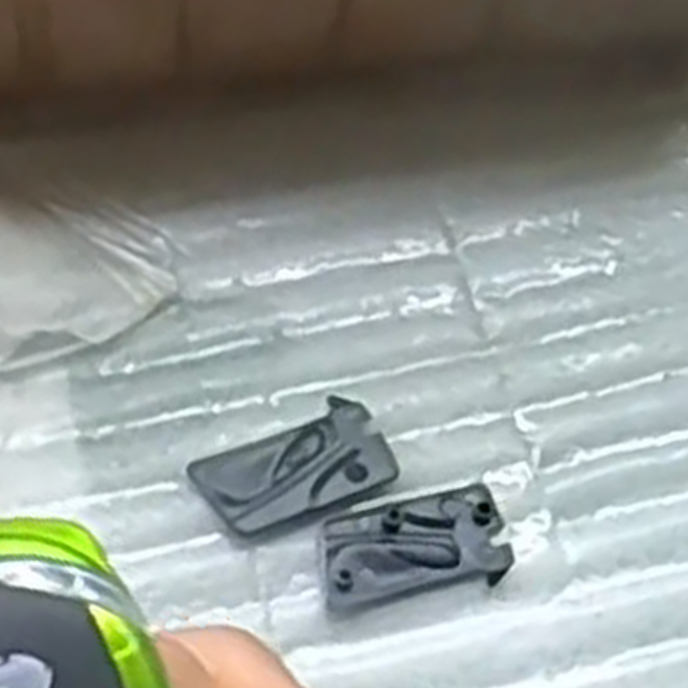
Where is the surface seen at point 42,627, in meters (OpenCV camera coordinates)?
(-0.027, 0.026, 0.127)

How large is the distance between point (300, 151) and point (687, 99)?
8.0 cm

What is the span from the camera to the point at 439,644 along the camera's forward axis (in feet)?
0.795

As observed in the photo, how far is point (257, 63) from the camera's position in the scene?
0.280 meters

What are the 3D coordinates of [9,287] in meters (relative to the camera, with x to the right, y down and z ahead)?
(-0.061, -0.010, 0.257)

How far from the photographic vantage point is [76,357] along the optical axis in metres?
0.258

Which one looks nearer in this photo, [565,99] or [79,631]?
[79,631]

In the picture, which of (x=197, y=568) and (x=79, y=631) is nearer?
(x=79, y=631)

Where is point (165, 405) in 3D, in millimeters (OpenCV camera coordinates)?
(-32, 11, 256)

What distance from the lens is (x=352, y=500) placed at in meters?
0.250

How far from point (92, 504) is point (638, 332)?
4.23 inches

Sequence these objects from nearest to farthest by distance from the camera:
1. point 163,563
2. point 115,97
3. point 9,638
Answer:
point 9,638, point 163,563, point 115,97

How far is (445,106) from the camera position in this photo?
29.5 centimetres

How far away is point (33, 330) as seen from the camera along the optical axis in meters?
0.255

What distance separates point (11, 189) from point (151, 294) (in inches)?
1.37

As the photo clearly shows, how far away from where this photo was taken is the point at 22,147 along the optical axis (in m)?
0.277

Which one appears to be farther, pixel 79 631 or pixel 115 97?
pixel 115 97

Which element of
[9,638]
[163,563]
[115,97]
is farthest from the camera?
[115,97]

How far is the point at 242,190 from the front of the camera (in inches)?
11.03

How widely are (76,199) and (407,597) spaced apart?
99 mm

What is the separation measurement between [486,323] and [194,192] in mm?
61

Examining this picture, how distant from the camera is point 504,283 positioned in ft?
0.905

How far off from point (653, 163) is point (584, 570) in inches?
3.44
